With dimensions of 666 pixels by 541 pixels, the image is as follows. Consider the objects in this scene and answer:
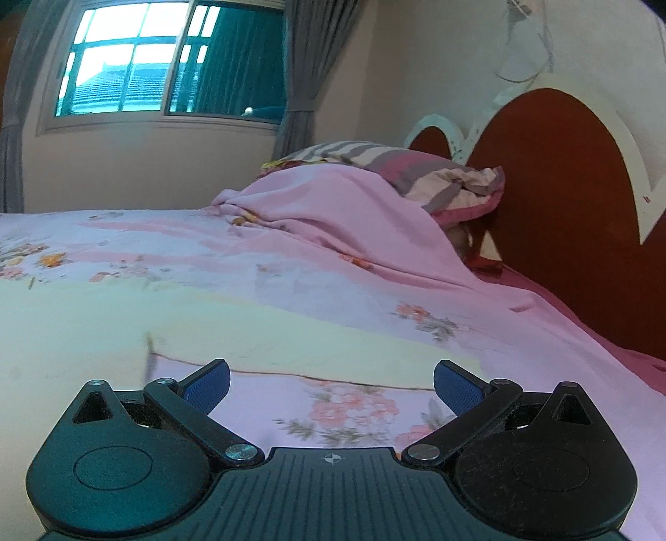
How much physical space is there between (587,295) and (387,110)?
1358mm

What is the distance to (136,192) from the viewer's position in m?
1.43

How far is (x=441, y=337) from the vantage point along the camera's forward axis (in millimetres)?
412

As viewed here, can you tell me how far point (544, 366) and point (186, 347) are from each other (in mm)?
470

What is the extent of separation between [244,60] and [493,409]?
2063 mm

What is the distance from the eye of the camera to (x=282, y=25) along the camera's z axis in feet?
4.67

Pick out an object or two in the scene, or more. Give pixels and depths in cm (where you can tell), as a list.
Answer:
- striped pillow (421,175): 67.2 cm
- bunched pink cover (333,208): 62.8 cm
- pale cream garment (167,325): 30.7 cm
- window (167,63)
- red headboard (562,200): 59.4 cm

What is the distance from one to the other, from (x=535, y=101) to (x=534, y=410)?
93.6cm

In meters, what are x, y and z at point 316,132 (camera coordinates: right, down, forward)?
(-0.095, -0.936, 1.707)

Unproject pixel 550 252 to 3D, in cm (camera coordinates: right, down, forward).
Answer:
(55.4, -9.0, 63.8)

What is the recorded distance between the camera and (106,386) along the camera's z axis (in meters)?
0.07

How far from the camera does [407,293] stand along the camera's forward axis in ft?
1.78

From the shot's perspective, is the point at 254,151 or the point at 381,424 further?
the point at 254,151

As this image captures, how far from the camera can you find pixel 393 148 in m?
0.78

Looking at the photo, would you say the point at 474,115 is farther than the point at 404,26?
No

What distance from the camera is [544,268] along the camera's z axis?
2.164 feet

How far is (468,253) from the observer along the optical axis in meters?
0.80

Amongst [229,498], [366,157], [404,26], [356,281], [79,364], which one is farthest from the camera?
[404,26]
